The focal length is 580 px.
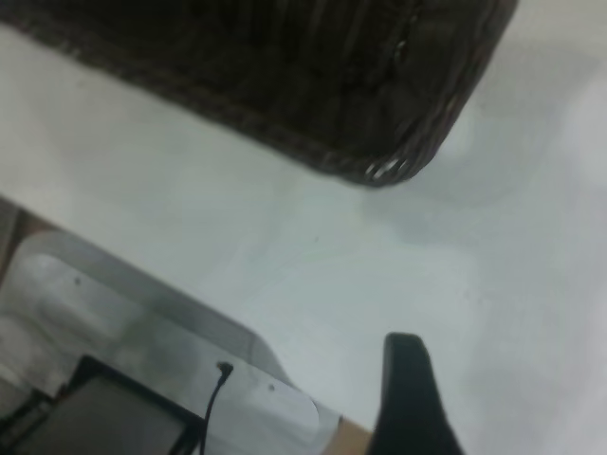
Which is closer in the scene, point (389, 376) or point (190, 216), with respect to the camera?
point (389, 376)

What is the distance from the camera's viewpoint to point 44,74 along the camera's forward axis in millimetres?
399

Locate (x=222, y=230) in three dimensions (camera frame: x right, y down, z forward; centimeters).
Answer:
(-5.3, -0.1, 40.2)

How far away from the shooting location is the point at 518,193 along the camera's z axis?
1.192ft

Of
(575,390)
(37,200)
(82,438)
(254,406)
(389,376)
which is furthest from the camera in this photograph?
(254,406)

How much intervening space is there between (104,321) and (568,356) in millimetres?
603

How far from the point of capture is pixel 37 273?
796mm

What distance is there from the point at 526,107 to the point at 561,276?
10.9cm

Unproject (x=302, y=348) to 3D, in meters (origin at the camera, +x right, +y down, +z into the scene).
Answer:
(0.003, 0.083, 0.412)

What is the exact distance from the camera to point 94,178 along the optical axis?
0.410m

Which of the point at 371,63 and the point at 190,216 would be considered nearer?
the point at 371,63

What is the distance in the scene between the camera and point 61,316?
80.3 cm

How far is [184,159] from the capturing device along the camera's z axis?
15.58 inches

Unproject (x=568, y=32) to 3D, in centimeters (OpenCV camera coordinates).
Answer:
(15.7, -11.6, 33.8)

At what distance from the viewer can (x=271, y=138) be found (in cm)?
28.1

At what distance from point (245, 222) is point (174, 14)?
0.460 ft

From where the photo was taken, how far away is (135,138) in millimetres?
398

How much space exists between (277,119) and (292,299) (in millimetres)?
159

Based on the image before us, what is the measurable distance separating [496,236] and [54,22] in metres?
0.283

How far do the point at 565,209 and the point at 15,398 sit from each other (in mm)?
799

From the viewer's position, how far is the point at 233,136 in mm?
386

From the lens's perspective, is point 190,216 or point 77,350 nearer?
point 190,216

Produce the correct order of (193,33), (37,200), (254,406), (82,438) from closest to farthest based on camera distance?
(193,33) → (37,200) → (82,438) → (254,406)
